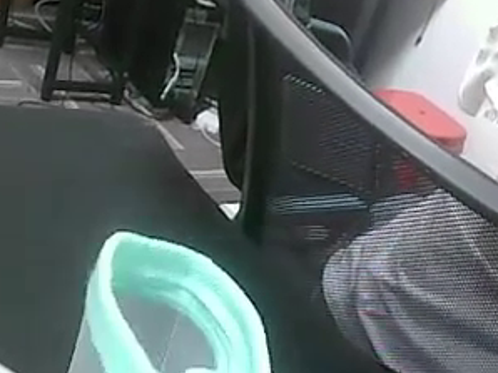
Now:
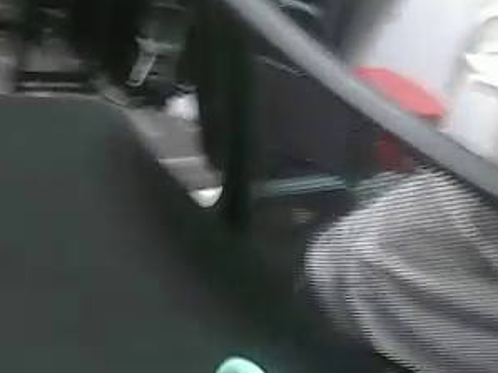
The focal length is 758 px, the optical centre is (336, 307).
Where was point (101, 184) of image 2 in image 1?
[131, 195]
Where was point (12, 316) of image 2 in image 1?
[46, 315]
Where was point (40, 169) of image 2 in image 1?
[76, 179]
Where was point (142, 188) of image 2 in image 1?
[170, 200]
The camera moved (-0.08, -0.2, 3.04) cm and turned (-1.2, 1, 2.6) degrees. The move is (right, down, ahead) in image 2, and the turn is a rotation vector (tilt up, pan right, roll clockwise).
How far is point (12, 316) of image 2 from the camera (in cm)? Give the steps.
In image 1: (46, 315)
Lens distortion: small
Corrected for the turn = (46, 315) rotated by (1.2, -1, -2.6) degrees = (31, 313)
Shift in x = 31 - 12 = 19 px
Pixels from centre = 31 - 336 = -305 px
Depth = (focal length × move right - pixels from centre × move ahead) / shift = (758 × (-0.08) - (-305) × 3.04) / 19 = (-60.64 - (-927.2)) / 19 = 866.56 / 19 = 45.6 cm
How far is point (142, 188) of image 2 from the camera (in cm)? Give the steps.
In image 1: (170, 200)
Lens distortion: small
Corrected for the turn = (170, 200) rotated by (1.2, -1, -2.6) degrees = (150, 191)
Shift in x = 150 - 142 = 8 px, too small to triangulate
Depth by eye ≈ 62.6 cm
